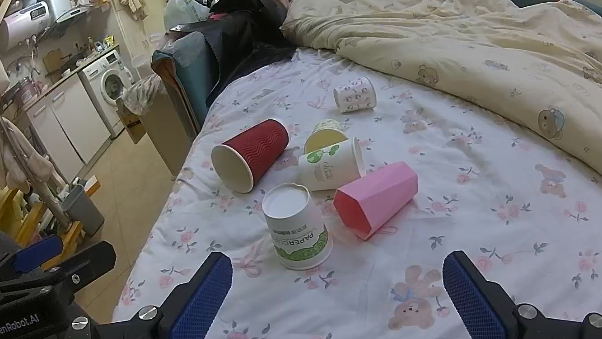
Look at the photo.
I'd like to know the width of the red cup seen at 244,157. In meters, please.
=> 0.074 meters.
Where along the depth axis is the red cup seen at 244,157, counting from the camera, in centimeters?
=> 38.0 centimeters.
